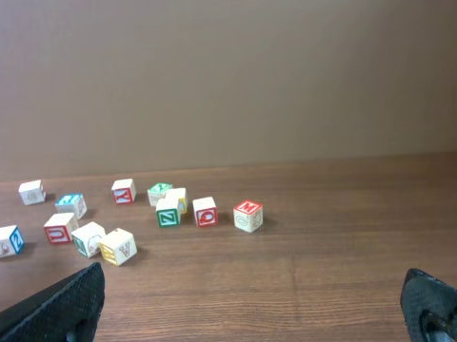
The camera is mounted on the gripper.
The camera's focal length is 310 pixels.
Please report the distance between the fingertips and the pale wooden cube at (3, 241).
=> From the end effector fingertips to the pale wooden cube at (3, 241) it is 440 mm.
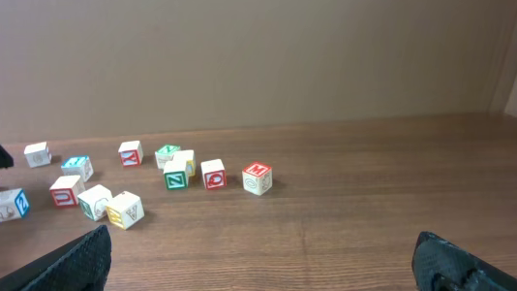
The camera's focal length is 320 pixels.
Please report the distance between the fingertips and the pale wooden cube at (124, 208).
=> From the end effector fingertips to the pale wooden cube at (124, 208) it is 324 mm.
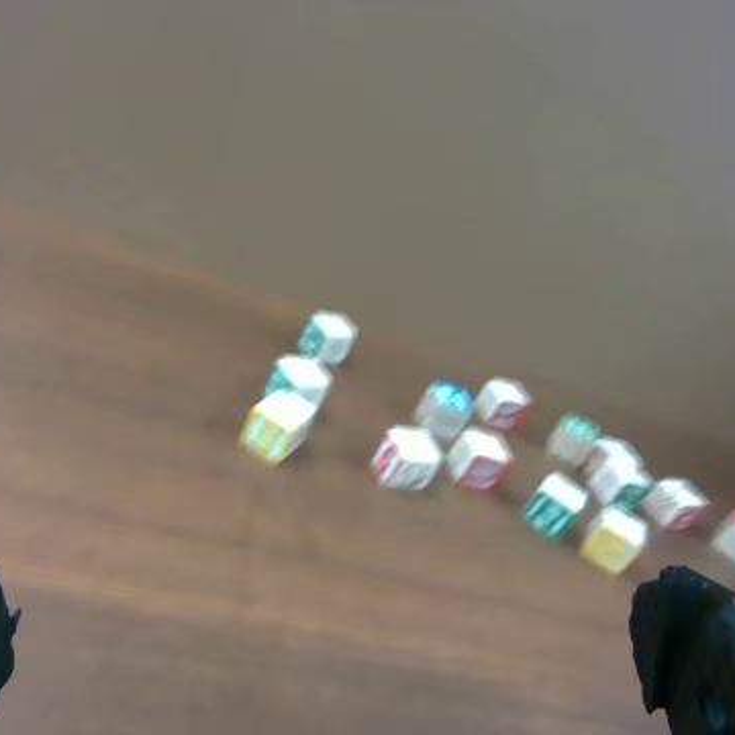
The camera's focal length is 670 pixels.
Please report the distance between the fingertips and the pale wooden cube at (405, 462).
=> From the end effector fingertips to the pale wooden cube at (405, 462) it is 335 mm.
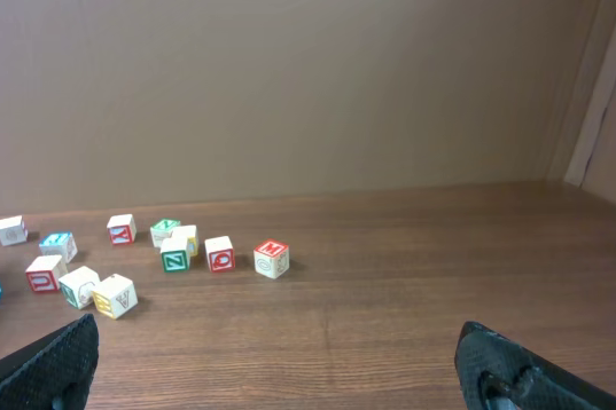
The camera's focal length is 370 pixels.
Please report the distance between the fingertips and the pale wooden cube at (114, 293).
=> From the end effector fingertips to the pale wooden cube at (114, 293) it is 324 mm.
